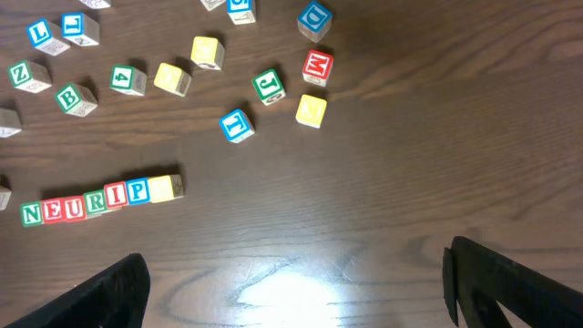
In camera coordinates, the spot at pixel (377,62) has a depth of 37.0 cm.
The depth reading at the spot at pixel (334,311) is 36.9 cm.
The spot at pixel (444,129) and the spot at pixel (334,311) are 26.3 cm apart.
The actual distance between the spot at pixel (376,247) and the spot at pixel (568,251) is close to 21.8 cm.
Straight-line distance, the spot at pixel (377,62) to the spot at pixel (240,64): 17.7 cm.
